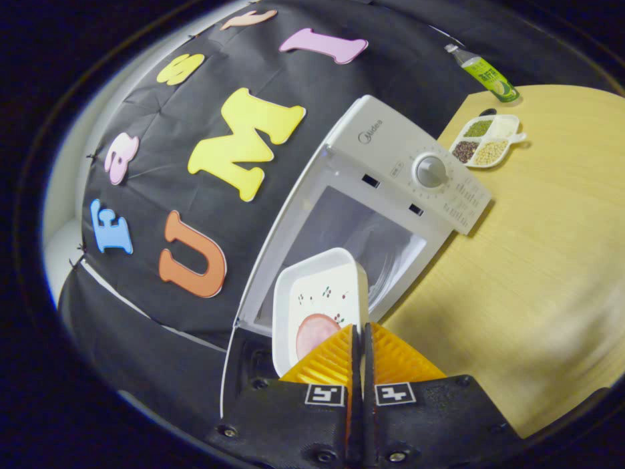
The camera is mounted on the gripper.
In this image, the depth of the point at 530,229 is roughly 6 inches.
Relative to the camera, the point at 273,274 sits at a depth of 12 inches.
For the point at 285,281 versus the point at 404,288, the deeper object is the point at 404,288.
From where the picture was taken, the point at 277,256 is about 12 inches away.
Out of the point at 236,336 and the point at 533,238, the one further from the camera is the point at 236,336.
